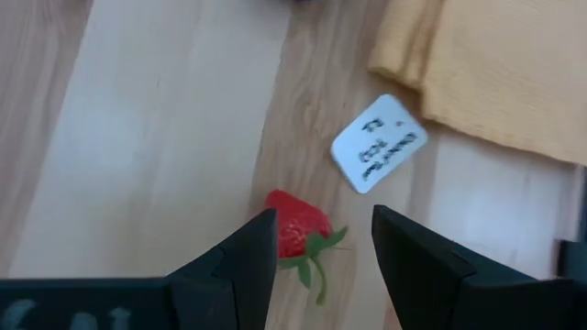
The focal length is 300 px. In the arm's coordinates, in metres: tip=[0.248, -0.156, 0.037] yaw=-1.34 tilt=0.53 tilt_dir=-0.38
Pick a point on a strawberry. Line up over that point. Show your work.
Strawberry: pixel (295, 225)
Where the gripper would land: (306, 216)
Offset right in the picture ~ -0.005 m
Offset up in the picture ~ -0.004 m
Picture right, in the arm's axes = (cos(yaw), sin(yaw)) = (cos(-1.34), sin(-1.34)) = (0.229, -0.973)
Picture up, in the arm's axes = (-sin(yaw), cos(yaw)) = (0.973, 0.229)
Move = offset right * picture right + offset up * picture up = -0.005 * (0.229, -0.973) + (-0.004) * (0.973, 0.229) = (-0.005, 0.004) m
Target = tip + move = (0.248, -0.156) + (-0.005, 0.004) = (0.243, -0.152) m
Distance to move = sqrt((-0.005)**2 + 0.004**2) = 0.006 m
Lined up to begin with (within 0.02 m)? 0.006 < 0.02, so yes
